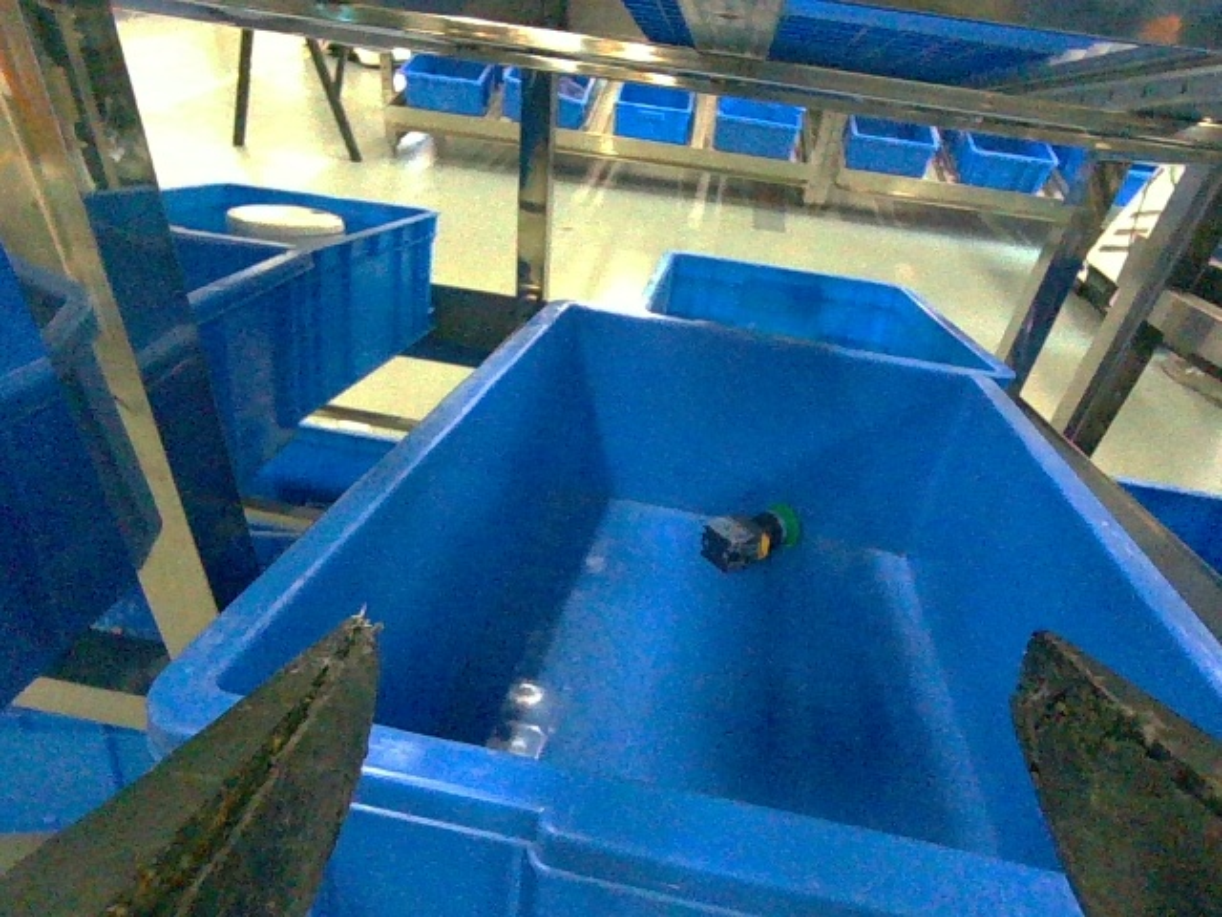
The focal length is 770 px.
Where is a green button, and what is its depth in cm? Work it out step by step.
Position in the image: (751, 537)
Edge pixels: (700, 548), (800, 529)
Apparent size = √((800 - 700)² + (548 - 529)²) = 102 px
Real size ≈ 8.7 cm
Distance from the camera = focal length × real size / apparent size = 770 × 8.7 / 102 = 65.7 cm
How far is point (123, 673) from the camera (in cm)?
44.1
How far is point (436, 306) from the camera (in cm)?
107.3
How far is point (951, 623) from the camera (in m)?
0.531
